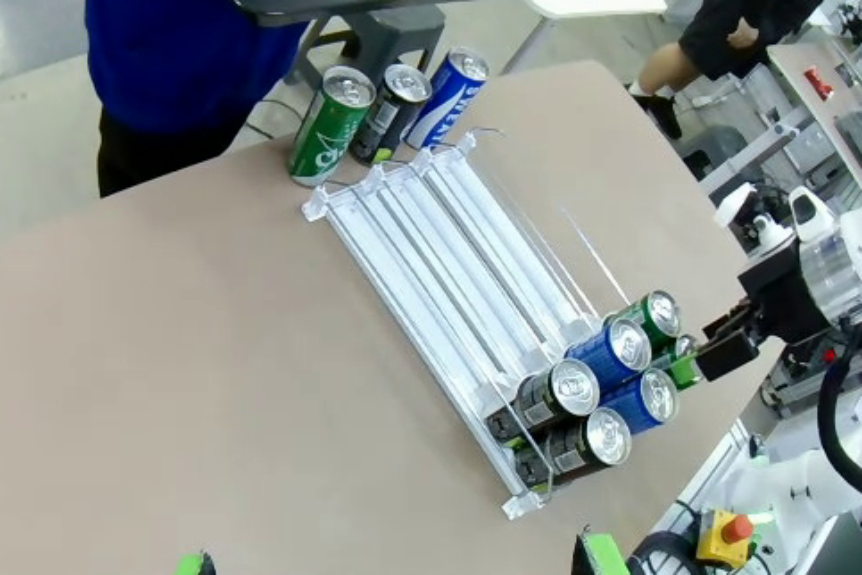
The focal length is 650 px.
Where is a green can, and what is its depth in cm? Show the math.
Pixel: (338, 108)
Opposite edges: (307, 116), (352, 139)
Apparent size = sqrt((352 - 307)**2 + (139 - 116)**2) = 51 px
Actual size ~ 4.8 cm
Distance = focal length * actual size / apparent size = 650 * 4.8 / 51 = 61.2 cm
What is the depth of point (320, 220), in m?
0.653
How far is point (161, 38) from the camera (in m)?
0.629
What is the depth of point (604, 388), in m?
0.581
